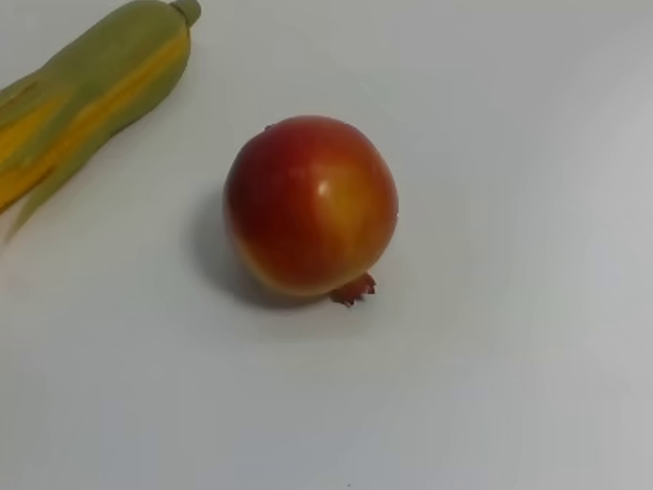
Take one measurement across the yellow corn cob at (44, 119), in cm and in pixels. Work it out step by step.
Actual span ≈ 4.9 cm
Endpoints: (20, 81), (77, 169)
Span in the image = √((77 - 20)² + (169 - 81)²) = 105 px
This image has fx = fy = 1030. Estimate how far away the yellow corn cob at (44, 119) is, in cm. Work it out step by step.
Depth = focal length · actual span / span in the image = 1030 · 4.9 / 105 = 48.1 cm
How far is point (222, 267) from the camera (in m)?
0.49
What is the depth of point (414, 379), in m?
0.45
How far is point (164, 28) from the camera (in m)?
0.53
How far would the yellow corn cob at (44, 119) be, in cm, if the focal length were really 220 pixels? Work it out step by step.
Depth = focal length · actual span / span in the image = 220 · 4.9 / 105 = 10.3 cm
